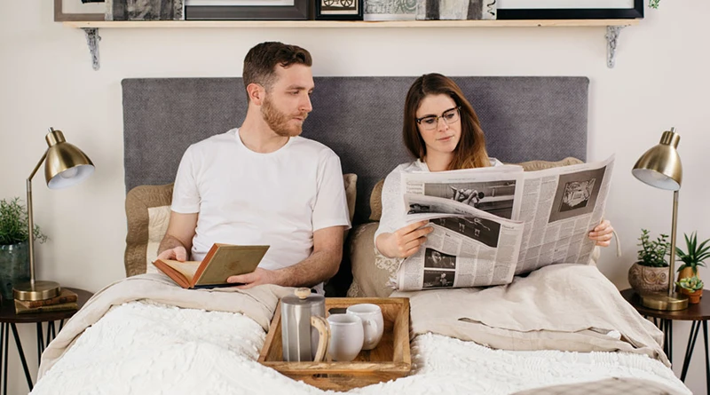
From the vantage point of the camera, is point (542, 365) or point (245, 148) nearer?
point (542, 365)

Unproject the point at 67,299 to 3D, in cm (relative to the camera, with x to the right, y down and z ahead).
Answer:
(-96, 34, 228)

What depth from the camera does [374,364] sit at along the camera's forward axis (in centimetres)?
139

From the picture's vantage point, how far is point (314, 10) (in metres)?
2.41

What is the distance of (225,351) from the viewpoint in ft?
4.48

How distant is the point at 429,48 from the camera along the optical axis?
2490 mm

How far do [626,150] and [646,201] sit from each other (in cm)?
21

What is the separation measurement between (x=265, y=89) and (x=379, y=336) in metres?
0.98

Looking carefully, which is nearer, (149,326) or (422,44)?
(149,326)

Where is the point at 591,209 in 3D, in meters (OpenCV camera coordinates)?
(0.63, 0.03, 1.83)

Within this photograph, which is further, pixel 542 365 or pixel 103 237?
pixel 103 237

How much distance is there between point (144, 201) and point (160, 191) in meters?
0.06

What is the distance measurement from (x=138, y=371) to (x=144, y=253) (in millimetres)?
1050

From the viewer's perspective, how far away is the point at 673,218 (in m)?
2.29

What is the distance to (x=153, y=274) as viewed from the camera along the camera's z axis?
77.6 inches

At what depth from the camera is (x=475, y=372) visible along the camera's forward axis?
1.41 meters

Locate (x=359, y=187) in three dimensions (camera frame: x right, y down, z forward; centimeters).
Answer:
(2, -4, 247)

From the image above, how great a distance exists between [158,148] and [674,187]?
1.76 m

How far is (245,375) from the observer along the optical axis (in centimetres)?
131

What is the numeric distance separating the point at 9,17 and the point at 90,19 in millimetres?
333

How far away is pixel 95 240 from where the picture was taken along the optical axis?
257 centimetres
